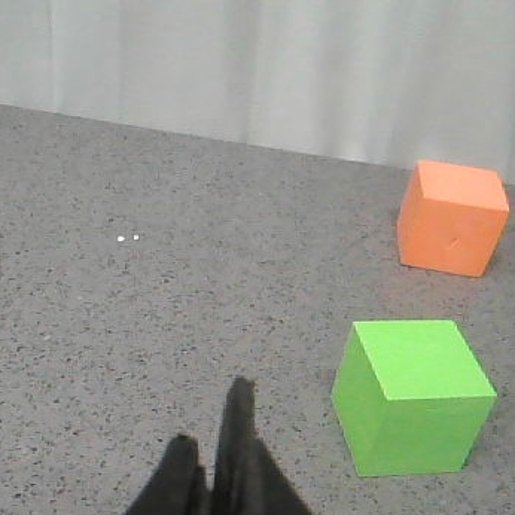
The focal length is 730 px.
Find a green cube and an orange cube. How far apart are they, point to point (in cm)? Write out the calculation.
Green cube: pixel (413, 395), depth ≈ 36.9 cm
Orange cube: pixel (453, 215), depth ≈ 52.9 cm
Offset across the image ≈ 13.4 cm
Depth offset = 52.9 - 36.9 = 16.0 cm
Total distance = √(offset across the image² + depth offset²) = √(13.4² + 16.0²) = 20.9 cm
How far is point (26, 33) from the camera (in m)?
0.652
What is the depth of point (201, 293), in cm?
51.1
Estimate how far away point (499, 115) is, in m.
0.649
